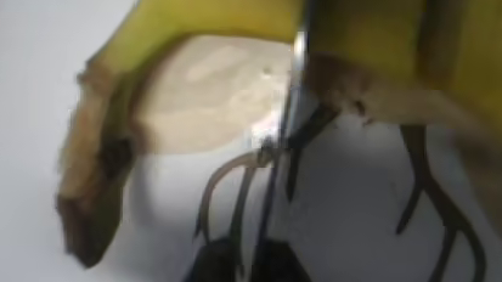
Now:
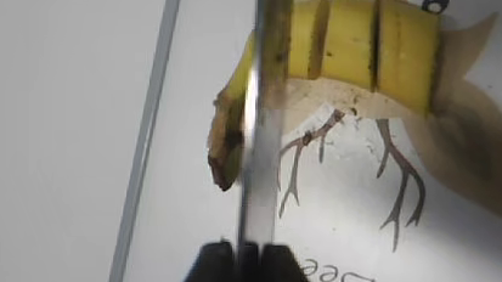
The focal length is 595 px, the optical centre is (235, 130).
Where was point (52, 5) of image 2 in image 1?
out of view
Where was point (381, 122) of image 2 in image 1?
[410, 130]
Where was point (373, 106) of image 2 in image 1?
[400, 100]
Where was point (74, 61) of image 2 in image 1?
out of view
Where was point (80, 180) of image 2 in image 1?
out of view
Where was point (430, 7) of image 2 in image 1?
out of view
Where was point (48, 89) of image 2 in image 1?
out of view
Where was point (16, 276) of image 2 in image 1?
out of view
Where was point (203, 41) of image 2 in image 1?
out of view
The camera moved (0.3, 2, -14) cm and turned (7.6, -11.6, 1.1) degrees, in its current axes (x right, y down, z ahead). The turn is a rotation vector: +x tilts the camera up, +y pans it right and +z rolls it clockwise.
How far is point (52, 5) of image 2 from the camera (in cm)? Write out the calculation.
Match in image 1: out of view, so can't triangulate
Depth by eye ≈ 33.7 cm
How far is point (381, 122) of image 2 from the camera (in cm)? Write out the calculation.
Match in image 1: (410, 130)
Lens distortion: small
Without the rotation = (410, 130) rotated by (-7.6, 11.6, -1.1) degrees = (554, 208)
Parallax in x = 554 - 381 = 173 px
Pixels from centre = 554 - 235 = 319 px
Depth = (focal length * move right - pixels from centre * move ahead) / parallax = (595 * 0.3 - 319 * (-14)) / 173 = (178.5 - (-4466)) / 173 = 4644.5 / 173 = 26.8 cm
